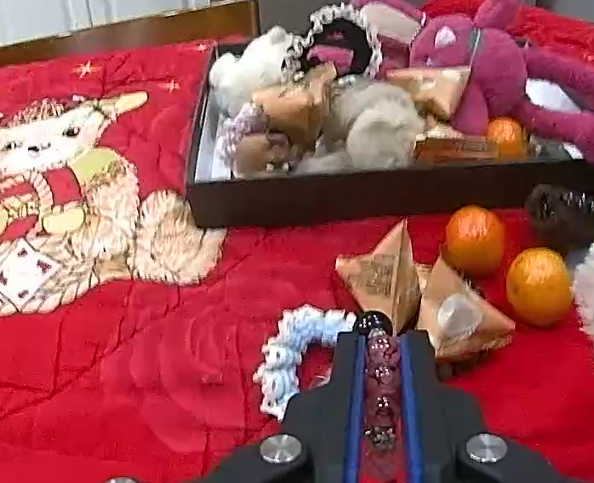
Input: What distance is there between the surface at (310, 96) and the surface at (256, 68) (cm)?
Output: Approx. 7.3 cm.
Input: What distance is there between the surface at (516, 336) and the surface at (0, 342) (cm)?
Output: Approx. 28.7 cm.
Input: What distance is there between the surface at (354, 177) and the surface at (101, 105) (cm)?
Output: Approx. 28.6 cm.
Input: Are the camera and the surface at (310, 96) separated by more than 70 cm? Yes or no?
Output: No.
